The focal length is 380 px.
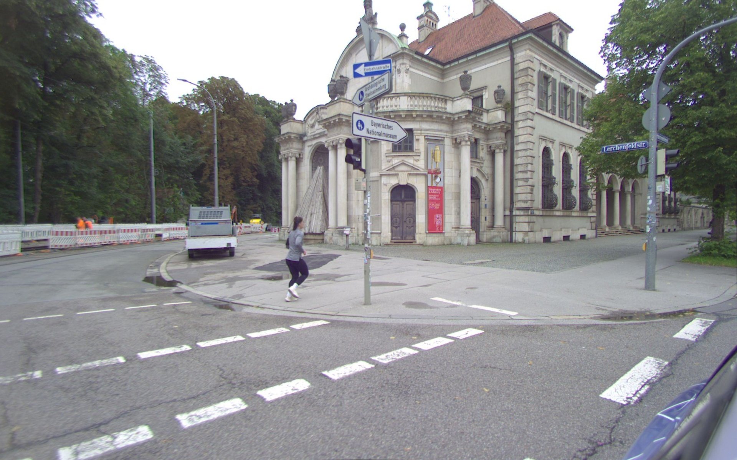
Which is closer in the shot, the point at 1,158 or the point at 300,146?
the point at 300,146

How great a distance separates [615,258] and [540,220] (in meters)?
9.23

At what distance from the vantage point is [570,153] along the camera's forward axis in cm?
2699

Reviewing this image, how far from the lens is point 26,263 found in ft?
46.5

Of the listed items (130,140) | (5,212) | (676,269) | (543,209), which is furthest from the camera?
(130,140)

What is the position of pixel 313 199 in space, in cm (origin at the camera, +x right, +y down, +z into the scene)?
(-317, -161, 2401)

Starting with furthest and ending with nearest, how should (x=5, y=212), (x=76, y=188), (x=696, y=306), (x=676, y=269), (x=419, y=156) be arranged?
(x=76, y=188)
(x=5, y=212)
(x=419, y=156)
(x=676, y=269)
(x=696, y=306)

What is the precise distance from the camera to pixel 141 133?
41955 millimetres

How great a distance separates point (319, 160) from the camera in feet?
86.6

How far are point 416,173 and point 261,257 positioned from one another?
947 centimetres

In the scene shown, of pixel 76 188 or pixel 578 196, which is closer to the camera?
pixel 578 196

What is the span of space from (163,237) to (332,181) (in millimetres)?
16409

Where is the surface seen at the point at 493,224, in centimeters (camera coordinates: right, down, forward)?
(831, -9, 2444)

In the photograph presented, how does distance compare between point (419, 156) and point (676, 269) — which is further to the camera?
point (419, 156)

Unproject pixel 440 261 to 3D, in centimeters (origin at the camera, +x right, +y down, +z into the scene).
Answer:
(290, 131, 1433)

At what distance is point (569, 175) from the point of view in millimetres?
27038

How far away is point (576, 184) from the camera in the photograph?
26835mm

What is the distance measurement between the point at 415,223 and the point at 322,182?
268 inches

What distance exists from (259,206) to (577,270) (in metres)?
61.8

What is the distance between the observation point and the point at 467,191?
2135 centimetres

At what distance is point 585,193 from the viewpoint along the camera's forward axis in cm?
2925

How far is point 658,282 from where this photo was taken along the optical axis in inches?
385

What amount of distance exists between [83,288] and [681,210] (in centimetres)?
6148
